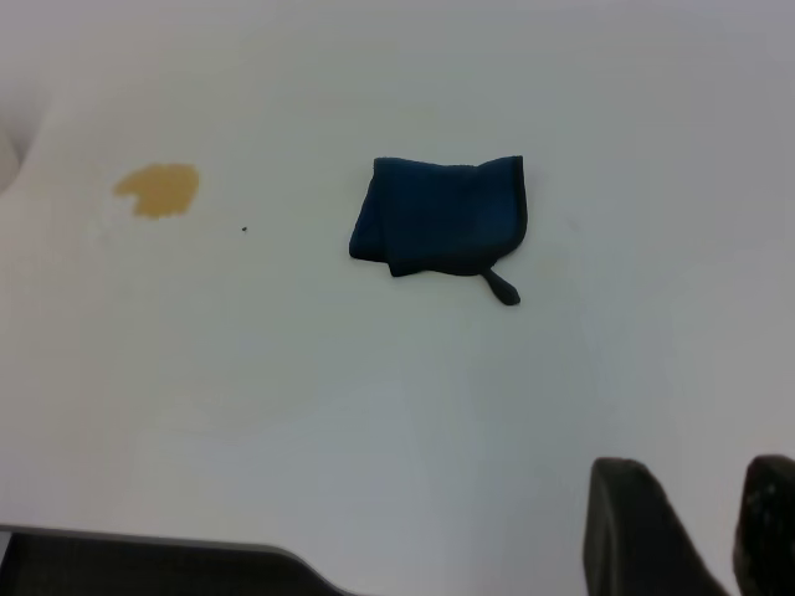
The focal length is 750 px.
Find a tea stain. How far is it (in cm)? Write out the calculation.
Pixel: (157, 189)
Edges: (113, 191), (196, 191)
Size in the image = 196 − 113 = 83 px
Physical size ≈ 7.1 cm
Depth = focal length × physical size / size in the image = 750 × 7.1 / 83 = 64.2 cm
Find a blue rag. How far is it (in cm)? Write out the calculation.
Pixel: (441, 214)
Edges: (359, 215), (525, 231)
Size in the image = √((525 − 359)² + (231 − 215)²) = 167 px
Physical size ≈ 12.8 cm
Depth = focal length × physical size / size in the image = 750 × 12.8 / 167 = 57.5 cm
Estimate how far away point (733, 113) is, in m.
0.649
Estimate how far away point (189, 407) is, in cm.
52.3
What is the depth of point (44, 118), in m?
0.693
